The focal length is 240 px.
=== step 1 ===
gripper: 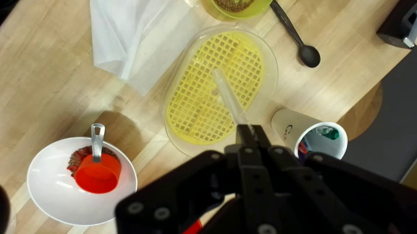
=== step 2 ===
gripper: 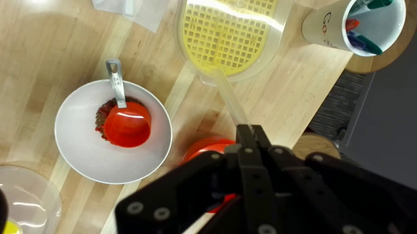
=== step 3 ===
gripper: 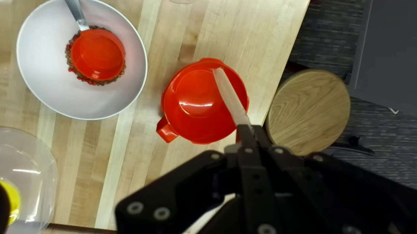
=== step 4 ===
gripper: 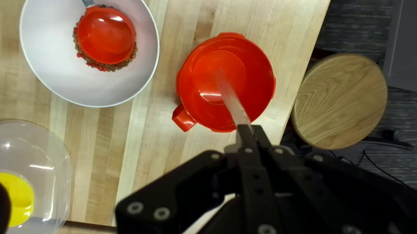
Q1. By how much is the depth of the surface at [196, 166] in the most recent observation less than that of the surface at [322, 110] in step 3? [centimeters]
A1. 76.1 cm

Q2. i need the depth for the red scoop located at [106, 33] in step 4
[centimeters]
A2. 35.1 cm

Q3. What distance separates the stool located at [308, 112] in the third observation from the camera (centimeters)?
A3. 86.3 cm

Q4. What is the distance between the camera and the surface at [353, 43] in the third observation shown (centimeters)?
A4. 151.2 cm

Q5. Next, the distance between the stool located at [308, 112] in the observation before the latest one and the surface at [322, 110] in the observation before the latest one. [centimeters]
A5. 5.9 cm

